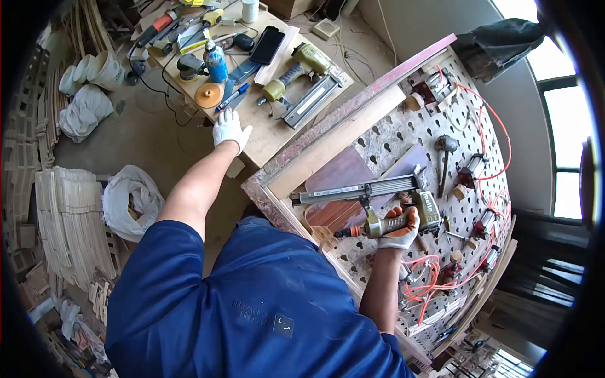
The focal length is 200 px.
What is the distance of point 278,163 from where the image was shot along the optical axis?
2.027 feet

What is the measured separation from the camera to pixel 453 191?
77.5 centimetres

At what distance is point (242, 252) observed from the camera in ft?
1.164

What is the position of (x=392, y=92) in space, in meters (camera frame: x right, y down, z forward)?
(0.393, -0.380, 0.664)

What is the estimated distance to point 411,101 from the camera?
70.3 centimetres

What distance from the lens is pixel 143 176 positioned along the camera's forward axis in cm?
108.4

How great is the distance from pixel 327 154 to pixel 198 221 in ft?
1.615

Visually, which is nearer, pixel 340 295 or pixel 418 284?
pixel 340 295

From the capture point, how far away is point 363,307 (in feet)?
1.245

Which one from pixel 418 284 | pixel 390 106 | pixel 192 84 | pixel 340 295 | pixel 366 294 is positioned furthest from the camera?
pixel 418 284

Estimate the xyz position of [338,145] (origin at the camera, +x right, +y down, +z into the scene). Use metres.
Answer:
(0.144, -0.136, 0.662)

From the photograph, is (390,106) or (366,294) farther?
(390,106)

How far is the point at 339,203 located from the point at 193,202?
1.797ft

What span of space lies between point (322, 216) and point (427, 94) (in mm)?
727

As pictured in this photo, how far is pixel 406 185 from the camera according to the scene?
457 millimetres

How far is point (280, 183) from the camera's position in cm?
65.9

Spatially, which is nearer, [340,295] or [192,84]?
[340,295]

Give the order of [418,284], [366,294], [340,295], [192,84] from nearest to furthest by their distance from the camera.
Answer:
1. [340,295]
2. [366,294]
3. [192,84]
4. [418,284]

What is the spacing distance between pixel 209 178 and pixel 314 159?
386mm

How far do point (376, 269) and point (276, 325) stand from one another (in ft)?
1.042

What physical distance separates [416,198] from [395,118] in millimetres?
486

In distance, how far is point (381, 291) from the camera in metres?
0.366

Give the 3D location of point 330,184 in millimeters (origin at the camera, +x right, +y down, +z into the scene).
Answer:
(122, 0, 714)
